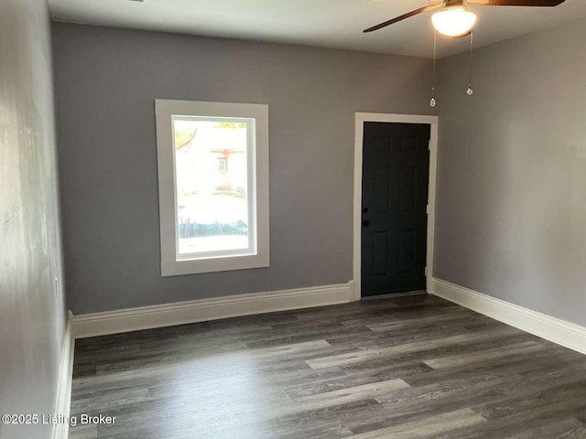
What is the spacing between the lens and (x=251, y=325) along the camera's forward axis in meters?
4.23

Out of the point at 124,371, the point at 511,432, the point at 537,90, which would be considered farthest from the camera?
the point at 537,90

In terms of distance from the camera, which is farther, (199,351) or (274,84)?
(274,84)

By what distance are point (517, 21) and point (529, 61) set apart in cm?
49

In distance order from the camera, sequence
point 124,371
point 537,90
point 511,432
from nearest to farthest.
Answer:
point 511,432, point 124,371, point 537,90

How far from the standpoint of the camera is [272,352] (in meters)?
3.62

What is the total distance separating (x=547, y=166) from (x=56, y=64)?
422cm

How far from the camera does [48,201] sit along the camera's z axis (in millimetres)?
2594

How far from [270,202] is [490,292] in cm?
240

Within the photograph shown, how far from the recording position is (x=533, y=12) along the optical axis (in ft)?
11.3

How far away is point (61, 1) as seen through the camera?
10.5ft

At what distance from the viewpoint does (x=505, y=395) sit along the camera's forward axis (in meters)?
2.97

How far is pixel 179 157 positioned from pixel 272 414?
8.28ft

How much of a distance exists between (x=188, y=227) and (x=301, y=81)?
1.84 meters

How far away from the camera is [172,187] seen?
161 inches

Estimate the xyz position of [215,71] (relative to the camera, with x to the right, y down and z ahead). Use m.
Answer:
(-0.72, -1.38, 4.18)

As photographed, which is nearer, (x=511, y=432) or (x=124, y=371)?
(x=511, y=432)

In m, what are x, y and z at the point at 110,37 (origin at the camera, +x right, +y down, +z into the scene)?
(-1.55, -1.55, 3.81)

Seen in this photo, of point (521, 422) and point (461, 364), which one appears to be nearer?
point (521, 422)

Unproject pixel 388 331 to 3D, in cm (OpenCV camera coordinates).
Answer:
(87, 102, 409)

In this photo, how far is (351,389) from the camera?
3.04 metres

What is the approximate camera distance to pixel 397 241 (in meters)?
5.15

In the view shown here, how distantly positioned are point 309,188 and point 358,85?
1.22m
